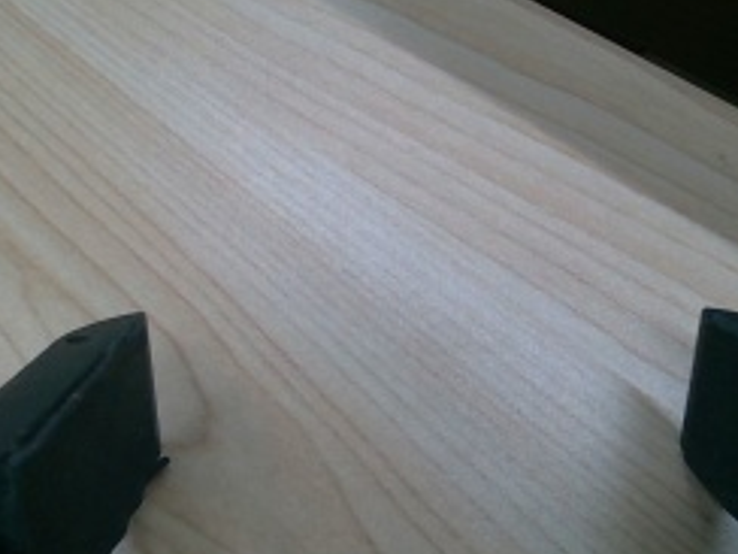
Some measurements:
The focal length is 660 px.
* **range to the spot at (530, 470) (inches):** 4
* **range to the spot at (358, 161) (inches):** 5
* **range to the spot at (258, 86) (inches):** 5
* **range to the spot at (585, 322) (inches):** 4
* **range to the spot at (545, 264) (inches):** 5
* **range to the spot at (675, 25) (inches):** 5
